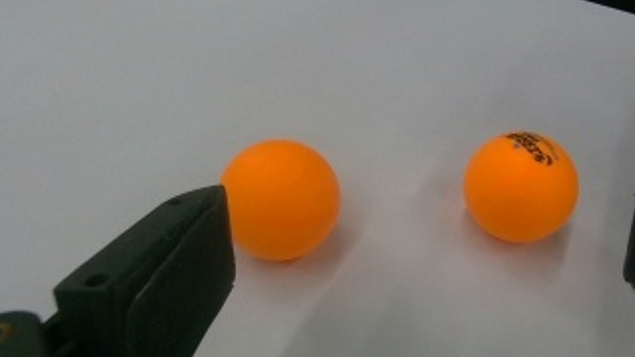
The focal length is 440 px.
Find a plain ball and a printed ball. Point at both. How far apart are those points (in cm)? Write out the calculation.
Plain ball: at (282, 202), depth ≈ 12.9 cm
Printed ball: at (520, 184), depth ≈ 14.0 cm
Offset in the image plane ≈ 7.4 cm
Depth offset = 14.0 - 12.9 = 1.1 cm
Distance = sqrt(offset in the image plane^2 + depth offset^2) = sqrt(7.4^2 + 1.1^2) = 7.5 cm
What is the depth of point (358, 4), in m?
0.298
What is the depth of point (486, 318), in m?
0.144
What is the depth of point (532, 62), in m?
0.264
